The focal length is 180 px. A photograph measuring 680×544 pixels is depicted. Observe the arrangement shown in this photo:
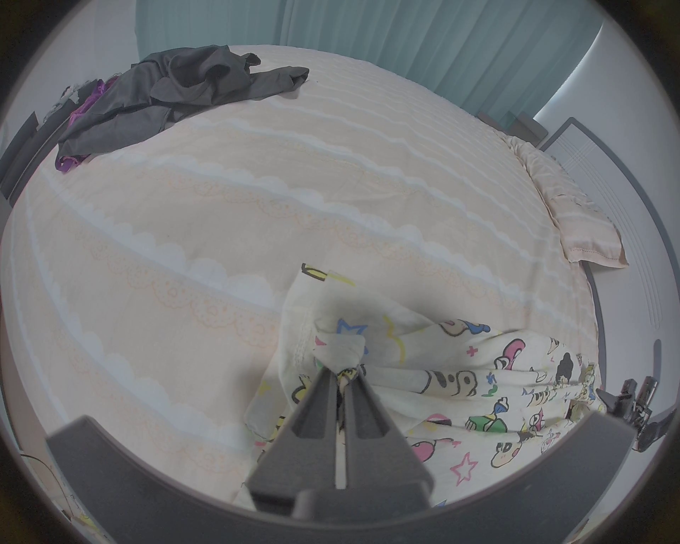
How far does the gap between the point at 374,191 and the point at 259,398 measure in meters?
0.165

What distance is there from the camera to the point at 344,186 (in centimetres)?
14.1

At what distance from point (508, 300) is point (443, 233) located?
9.8cm

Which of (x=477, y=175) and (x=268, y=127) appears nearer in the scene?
(x=268, y=127)

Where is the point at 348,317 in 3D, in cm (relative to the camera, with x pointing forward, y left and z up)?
(8.6, -0.5, -2.1)

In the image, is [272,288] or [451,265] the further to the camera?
[451,265]

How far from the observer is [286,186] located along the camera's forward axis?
0.419ft

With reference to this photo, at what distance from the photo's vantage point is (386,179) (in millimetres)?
159

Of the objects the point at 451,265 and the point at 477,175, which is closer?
the point at 451,265

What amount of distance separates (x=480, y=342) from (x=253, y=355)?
13.5 centimetres

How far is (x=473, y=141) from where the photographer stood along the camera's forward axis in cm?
34.1

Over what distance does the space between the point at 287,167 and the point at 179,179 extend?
92 millimetres

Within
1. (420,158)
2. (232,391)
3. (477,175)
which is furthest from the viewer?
(477,175)

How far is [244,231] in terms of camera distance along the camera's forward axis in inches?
4.21

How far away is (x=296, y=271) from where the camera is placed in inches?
4.14

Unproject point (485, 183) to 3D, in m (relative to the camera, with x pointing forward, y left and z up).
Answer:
(0.234, -0.241, 0.146)

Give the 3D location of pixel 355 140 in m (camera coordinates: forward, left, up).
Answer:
(0.176, -0.018, 0.145)

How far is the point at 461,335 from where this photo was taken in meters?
0.092

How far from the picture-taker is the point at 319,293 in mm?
85

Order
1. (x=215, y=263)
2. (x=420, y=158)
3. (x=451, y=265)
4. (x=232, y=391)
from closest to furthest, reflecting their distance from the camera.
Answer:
(x=232, y=391)
(x=215, y=263)
(x=451, y=265)
(x=420, y=158)

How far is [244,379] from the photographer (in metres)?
0.078

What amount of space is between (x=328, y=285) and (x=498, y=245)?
212 mm

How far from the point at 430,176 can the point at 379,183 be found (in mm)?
82
